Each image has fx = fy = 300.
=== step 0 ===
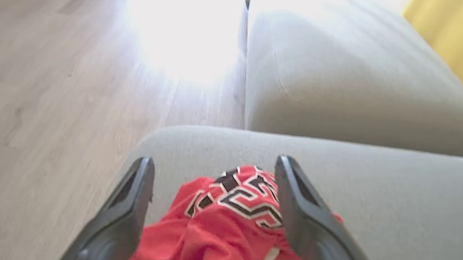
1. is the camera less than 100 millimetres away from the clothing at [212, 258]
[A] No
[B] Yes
[A]
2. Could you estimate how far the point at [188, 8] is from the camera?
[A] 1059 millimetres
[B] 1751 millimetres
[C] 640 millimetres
[B]
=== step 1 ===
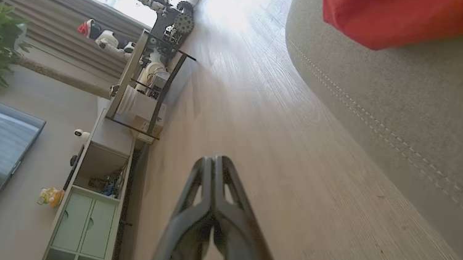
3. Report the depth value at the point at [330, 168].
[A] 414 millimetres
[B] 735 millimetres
[B]
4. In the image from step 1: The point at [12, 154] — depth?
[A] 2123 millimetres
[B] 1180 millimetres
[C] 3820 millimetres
[A]
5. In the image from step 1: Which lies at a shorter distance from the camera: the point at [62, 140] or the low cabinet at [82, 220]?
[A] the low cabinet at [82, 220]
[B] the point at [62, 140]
[A]
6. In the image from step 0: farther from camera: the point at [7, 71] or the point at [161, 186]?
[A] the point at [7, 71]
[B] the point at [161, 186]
[A]
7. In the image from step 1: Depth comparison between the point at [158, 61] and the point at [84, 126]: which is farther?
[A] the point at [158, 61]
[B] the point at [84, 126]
[A]
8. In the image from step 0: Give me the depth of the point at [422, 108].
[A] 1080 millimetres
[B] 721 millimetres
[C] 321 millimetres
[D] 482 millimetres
[B]
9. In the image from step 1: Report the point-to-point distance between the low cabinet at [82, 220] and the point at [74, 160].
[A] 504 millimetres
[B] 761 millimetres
[B]
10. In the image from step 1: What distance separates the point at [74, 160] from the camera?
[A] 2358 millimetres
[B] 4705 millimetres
[A]
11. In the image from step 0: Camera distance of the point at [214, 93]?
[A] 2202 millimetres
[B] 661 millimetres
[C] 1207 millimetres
[C]
